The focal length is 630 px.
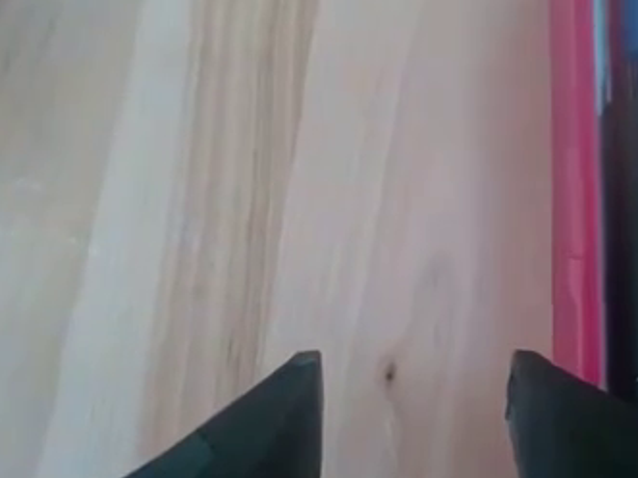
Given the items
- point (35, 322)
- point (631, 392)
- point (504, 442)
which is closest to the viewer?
point (631, 392)

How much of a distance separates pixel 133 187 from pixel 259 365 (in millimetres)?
53

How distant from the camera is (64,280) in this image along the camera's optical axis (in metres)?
0.15

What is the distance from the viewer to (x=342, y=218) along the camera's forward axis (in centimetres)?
14.5

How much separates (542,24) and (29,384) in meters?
0.15

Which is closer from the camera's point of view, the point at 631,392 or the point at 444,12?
the point at 631,392

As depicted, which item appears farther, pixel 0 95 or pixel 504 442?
pixel 0 95

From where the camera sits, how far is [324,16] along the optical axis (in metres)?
0.16

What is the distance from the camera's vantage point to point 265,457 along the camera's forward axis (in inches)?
2.60

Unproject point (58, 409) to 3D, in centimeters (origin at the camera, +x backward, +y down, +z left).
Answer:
(-14.1, 3.8, 5.8)

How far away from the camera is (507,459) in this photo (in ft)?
0.41

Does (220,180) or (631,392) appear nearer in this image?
(631,392)

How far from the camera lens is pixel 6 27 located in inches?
6.83

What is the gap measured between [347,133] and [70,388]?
87 millimetres

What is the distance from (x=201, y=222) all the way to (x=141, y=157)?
0.02m

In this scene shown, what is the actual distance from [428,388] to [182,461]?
76mm

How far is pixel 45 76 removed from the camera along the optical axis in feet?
0.55

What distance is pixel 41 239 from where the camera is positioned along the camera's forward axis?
0.15 m

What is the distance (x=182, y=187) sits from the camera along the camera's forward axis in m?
0.15

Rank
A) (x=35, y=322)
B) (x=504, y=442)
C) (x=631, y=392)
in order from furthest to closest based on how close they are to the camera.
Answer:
1. (x=35, y=322)
2. (x=504, y=442)
3. (x=631, y=392)

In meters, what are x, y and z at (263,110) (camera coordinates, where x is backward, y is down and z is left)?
(-0.156, -0.031, 0.013)

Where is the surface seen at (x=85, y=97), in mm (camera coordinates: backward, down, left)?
(-164, -35, 58)

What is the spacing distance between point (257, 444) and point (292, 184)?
0.09 m
